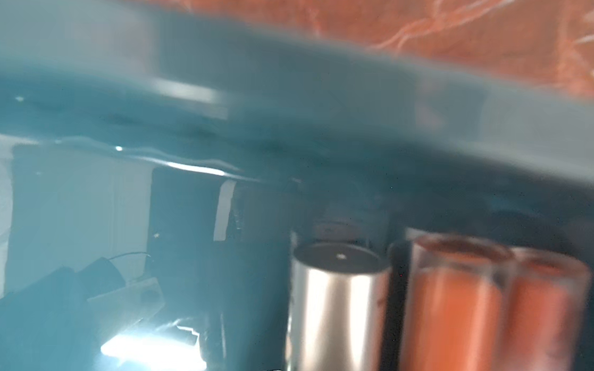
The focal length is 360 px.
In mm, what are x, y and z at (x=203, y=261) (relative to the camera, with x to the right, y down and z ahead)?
(-25, 19, 94)

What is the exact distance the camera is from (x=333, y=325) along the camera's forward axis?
0.244 feet

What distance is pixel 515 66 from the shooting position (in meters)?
0.09

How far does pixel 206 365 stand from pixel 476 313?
73 mm

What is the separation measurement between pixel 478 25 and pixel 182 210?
0.277ft

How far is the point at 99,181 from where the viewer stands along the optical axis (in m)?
0.09

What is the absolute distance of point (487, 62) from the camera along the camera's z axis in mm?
92

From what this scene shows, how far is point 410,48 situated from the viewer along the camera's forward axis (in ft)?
0.30

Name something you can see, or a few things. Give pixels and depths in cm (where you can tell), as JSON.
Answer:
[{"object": "silver lipstick", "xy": [332, 345], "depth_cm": 7.5}, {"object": "clear tube", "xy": [454, 334]}]

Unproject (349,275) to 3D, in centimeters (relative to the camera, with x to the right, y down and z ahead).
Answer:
(1.1, 1.8, 7.3)

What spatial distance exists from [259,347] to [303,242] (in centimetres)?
3.2

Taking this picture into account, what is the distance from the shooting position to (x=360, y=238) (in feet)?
0.31

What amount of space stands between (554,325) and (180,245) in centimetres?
9.3

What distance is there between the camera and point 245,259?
9.4 cm

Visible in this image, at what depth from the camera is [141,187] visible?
0.09m
